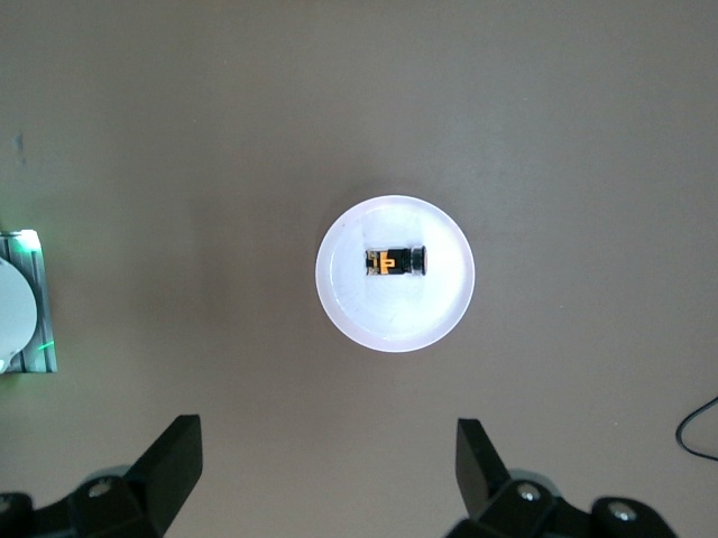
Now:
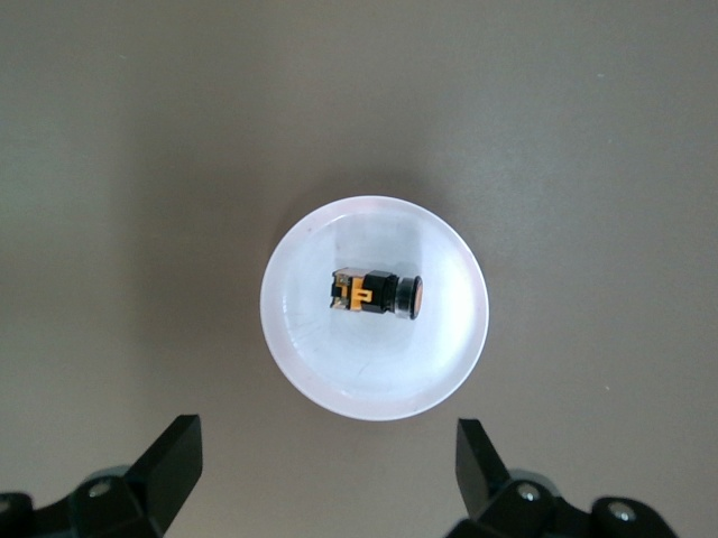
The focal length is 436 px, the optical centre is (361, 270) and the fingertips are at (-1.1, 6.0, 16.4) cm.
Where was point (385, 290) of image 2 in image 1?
[403, 258]
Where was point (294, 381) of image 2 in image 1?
[343, 331]
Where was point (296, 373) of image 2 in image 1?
[345, 327]
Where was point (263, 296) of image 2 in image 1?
[316, 275]
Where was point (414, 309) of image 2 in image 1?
[424, 268]
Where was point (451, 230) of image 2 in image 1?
[443, 213]
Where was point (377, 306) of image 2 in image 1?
[399, 269]
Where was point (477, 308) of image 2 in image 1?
[466, 264]
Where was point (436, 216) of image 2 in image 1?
[432, 205]
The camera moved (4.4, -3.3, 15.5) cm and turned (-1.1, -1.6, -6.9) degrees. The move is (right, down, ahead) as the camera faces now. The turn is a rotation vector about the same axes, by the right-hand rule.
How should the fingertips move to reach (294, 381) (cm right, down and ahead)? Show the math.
In image 1: (343, 331)
Lens distortion: small
Without the rotation = (343, 331) rotated by (1.1, 1.6, 6.9) degrees = (349, 321)
Disparity in y = 321 - 381 = -60 px
Pixels from centre = 321 - 270 = 51 px
Depth = (focal length · move down - pixels from centre · move ahead) / disparity = (436 · (-3.3) - 51 · 15.5) / (-60) = (-1438.8 - 790.5) / (-60) = -2229.3 / (-60) = 37.2 cm
Right of the camera = (x - centre x) · depth / focal length = (294 - 361) · 37.2 / 436 = -5.7 cm
Down from the camera = (y - centre y) · depth / focal length = (381 - 270) · 37.2 / 436 = 9.5 cm
From the fingertips = (right, down, depth) - fingertips = (-5.7, 9.5, 37.2) - (-1.1, 6.0, 16.4) = (-4.6, 3.5, 20.8) cm
Would the fingertips close on that exact spot? no
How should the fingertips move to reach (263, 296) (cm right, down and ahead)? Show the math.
In image 1: (316, 275)
Lens distortion: small
Without the rotation = (316, 275) rotated by (1.1, 1.6, 6.9) degrees = (328, 262)
Disparity in x = 328 - 263 = 65 px
Pixels from centre = 328 - 361 = -33 px
Depth = (focal length · move right - pixels from centre · move ahead) / disparity = (436 · 4.4 - (-33) · 15.5) / 65 = (1918.4 - (-511.5)) / 65 = 2429.9 / 65 = 37.4 cm
Right of the camera = (x - centre x) · depth / focal length = (263 - 361) · 37.4 / 436 = -8.4 cm
Down from the camera = (y - centre y) · depth / focal length = (296 - 270) · 37.4 / 436 = 2.2 cm
From the fingertips = (right, down, depth) - fingertips = (-8.4, 2.2, 37.4) - (-1.1, 6.0, 16.4) = (-7.3, -3.8, 21.0) cm
Would the fingertips close on that exact spot? no
